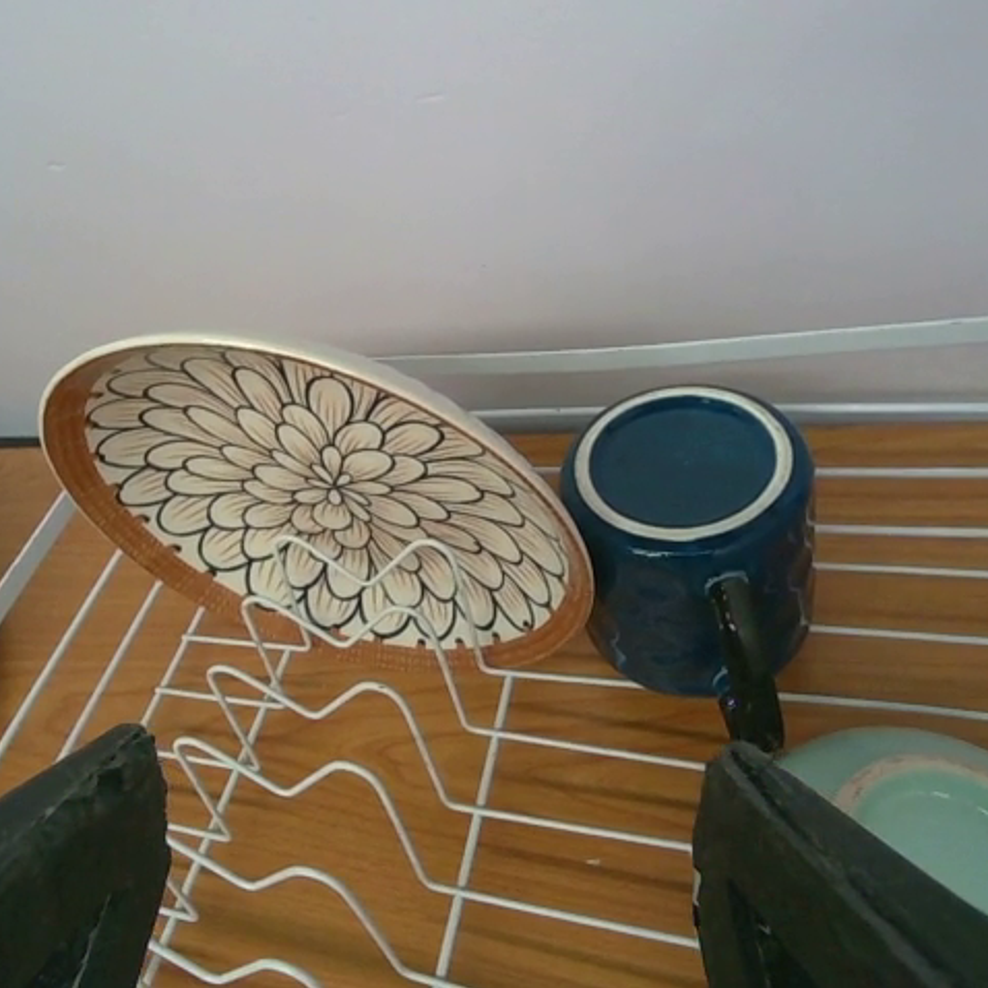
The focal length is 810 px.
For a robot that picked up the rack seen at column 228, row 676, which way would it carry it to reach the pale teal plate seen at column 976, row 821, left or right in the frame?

right

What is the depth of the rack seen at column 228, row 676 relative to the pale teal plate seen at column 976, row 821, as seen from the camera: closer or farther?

farther

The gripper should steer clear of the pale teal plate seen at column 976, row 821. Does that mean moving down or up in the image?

up

